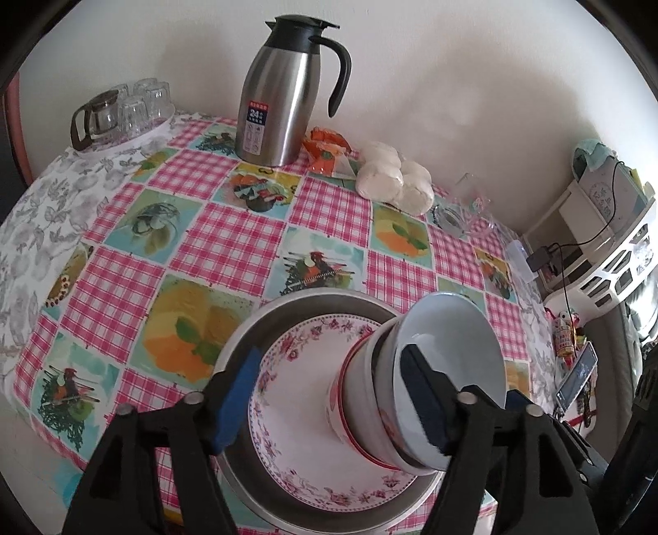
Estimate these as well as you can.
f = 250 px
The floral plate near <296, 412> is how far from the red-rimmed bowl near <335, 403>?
Estimated: 5.6 centimetres.

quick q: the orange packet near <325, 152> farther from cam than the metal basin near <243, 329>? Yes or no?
Yes

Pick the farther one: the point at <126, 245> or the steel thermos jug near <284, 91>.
The steel thermos jug near <284, 91> is farther.

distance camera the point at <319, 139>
Its depth is about 43.4 centimetres.

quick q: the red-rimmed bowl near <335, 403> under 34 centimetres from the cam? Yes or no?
Yes

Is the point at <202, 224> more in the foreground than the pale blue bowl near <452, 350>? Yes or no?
No

